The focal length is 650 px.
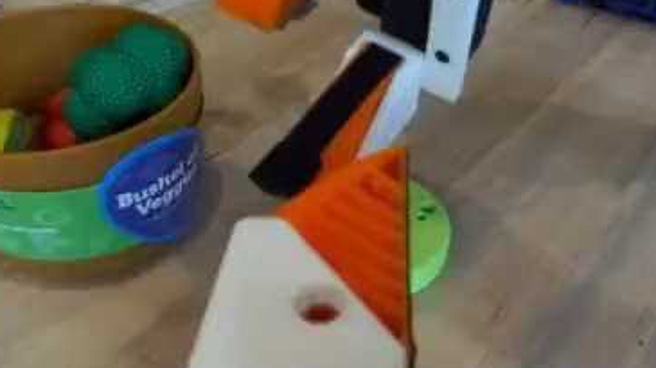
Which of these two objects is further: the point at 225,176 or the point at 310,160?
the point at 225,176

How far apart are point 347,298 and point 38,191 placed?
0.25m

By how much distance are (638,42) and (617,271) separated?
0.30m

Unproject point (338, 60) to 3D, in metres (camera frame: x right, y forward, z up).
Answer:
(0.010, 0.548, 0.104)

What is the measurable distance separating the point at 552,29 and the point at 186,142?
0.39 metres

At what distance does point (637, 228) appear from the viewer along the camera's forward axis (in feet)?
1.31

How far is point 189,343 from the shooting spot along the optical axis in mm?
345

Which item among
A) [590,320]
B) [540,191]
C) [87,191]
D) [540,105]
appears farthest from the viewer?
[540,105]

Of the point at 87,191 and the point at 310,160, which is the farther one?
the point at 87,191

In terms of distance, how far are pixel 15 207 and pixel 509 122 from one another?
329 millimetres

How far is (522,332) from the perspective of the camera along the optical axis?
0.34 m

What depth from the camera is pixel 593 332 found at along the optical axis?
13.51 inches

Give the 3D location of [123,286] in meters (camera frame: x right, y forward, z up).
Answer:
(-0.110, 0.375, -0.055)

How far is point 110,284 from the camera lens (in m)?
0.38

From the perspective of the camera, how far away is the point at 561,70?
0.54 meters

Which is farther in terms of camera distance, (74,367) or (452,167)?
(452,167)

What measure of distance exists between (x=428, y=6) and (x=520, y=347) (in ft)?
0.60

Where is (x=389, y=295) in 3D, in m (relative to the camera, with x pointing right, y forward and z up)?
(0.010, 0.111, -0.019)

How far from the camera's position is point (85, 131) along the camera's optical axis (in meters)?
0.35

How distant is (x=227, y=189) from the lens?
0.43 m

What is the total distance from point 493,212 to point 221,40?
291mm

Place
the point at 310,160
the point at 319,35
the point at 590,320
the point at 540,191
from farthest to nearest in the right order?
the point at 319,35
the point at 540,191
the point at 590,320
the point at 310,160

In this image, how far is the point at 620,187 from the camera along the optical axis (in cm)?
42.9
